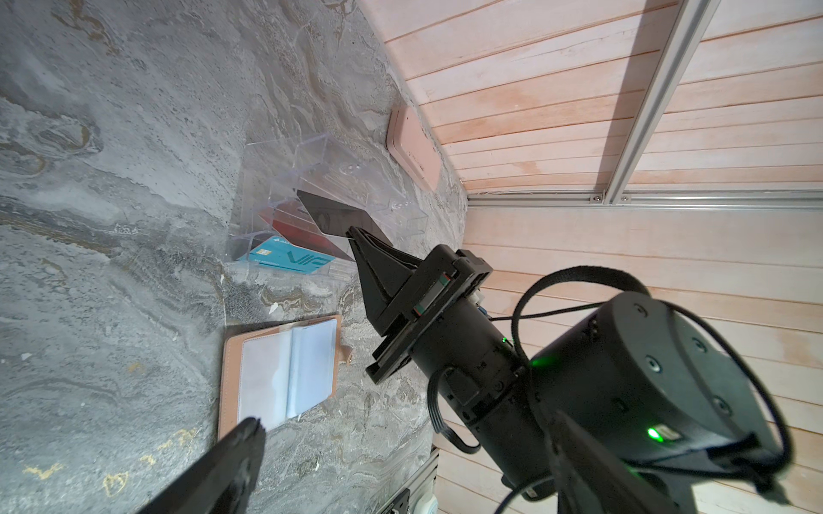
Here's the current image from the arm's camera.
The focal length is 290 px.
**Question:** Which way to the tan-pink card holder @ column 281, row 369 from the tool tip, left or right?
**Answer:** left

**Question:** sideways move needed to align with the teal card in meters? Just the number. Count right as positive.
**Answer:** -0.11

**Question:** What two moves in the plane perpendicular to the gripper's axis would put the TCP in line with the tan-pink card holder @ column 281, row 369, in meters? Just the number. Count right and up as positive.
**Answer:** -0.13, -0.14

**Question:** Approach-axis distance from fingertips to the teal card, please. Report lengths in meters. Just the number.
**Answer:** 0.19

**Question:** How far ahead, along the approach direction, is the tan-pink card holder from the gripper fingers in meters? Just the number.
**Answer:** 0.16

